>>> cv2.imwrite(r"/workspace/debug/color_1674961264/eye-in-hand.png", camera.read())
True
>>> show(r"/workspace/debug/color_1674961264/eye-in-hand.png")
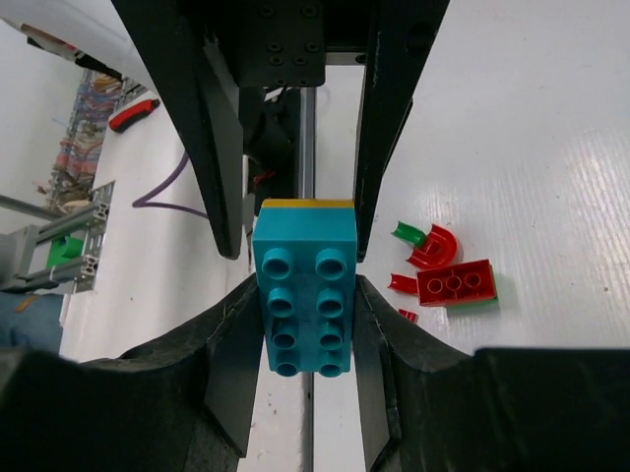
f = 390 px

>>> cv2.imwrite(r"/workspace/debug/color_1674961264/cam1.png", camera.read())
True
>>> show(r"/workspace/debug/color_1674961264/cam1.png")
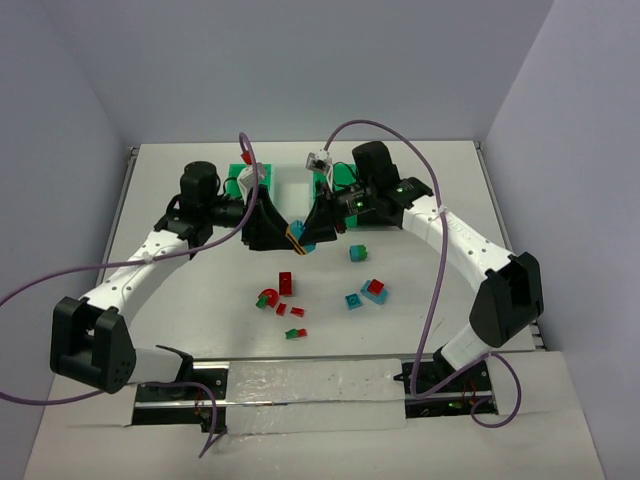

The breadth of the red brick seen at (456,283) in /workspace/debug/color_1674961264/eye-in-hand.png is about 34 mm.
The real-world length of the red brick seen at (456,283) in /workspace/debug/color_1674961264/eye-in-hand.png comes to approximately 64 mm.
